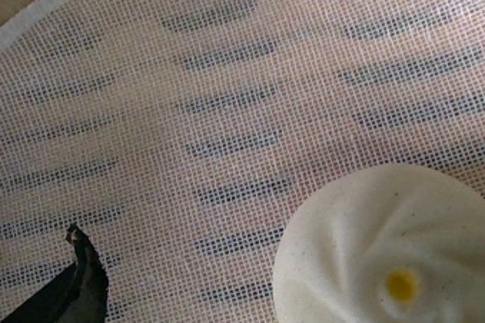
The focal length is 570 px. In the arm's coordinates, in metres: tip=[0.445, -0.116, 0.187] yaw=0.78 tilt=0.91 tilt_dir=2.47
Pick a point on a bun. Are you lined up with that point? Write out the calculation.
Bun: at (402, 293)
Spot straight below the gripper: (333, 278)
Error right in the image: about 0.013 m
Error up in the image: about -0.003 m
Image right, in the arm's axes = (cos(yaw), sin(yaw)) = (cos(0.78), sin(0.78)) = (0.711, 0.703)
Image up, in the arm's axes = (-sin(yaw), cos(yaw)) = (-0.703, 0.711)
Move = error right * image right + error up * image up = 0.013 * (0.711, 0.703) + (-0.003) * (-0.703, 0.711) = (0.011, 0.007) m
Goal = tip + move = (0.445, -0.116) + (0.011, 0.007) = (0.456, -0.109) m
Distance to move = sqrt(0.011^2 + 0.007^2) = 0.013 m
Lined up (within 0.02 m)? 0.013 < 0.02, so yes
